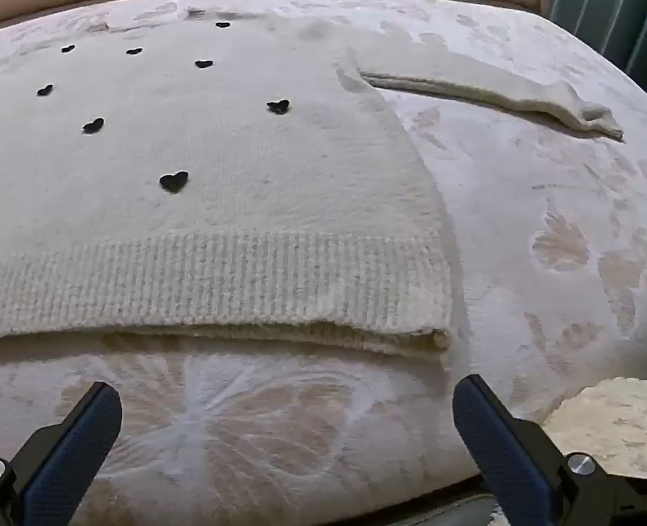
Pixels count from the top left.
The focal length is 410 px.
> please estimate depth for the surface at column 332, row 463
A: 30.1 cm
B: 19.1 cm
B
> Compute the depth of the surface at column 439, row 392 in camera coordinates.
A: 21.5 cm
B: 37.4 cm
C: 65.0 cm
A
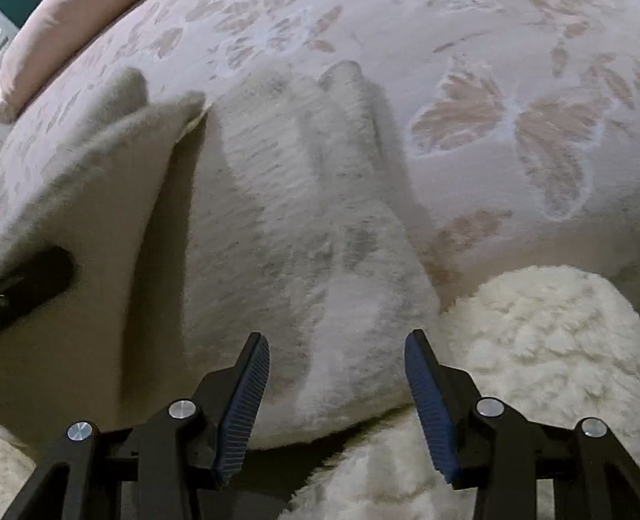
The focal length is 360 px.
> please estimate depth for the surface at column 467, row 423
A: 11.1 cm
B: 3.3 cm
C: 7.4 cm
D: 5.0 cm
C
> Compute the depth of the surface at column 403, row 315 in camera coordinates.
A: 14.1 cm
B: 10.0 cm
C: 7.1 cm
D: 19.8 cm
A
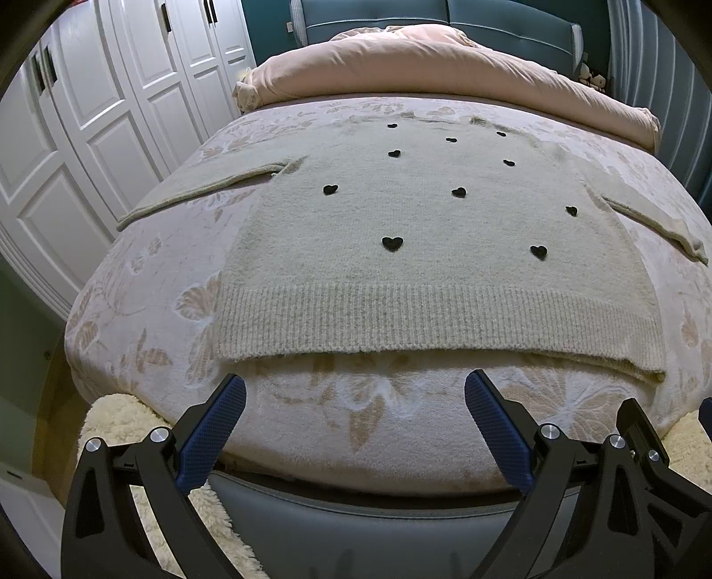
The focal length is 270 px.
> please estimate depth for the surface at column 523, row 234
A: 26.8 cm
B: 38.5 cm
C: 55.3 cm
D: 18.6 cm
A
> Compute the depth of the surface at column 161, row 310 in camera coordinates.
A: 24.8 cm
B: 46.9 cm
A
